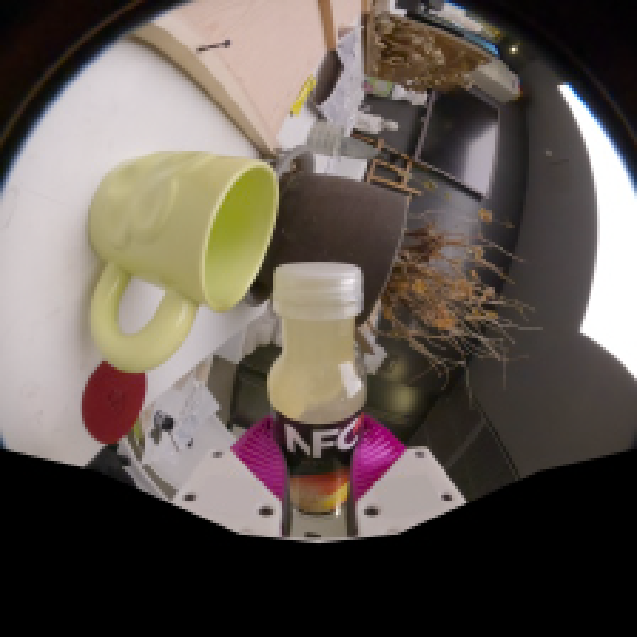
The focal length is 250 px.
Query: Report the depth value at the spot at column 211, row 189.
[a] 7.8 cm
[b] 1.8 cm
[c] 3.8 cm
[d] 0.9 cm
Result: [a]
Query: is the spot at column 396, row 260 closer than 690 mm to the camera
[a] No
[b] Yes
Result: [b]
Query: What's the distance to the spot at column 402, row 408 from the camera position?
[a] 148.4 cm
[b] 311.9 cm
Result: [b]
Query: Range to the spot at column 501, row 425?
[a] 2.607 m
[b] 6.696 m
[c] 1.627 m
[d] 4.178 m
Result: [c]
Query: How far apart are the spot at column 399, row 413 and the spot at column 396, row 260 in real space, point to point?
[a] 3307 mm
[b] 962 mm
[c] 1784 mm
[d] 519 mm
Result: [a]
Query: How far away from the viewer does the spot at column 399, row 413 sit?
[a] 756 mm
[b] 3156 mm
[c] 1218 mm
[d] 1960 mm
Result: [b]
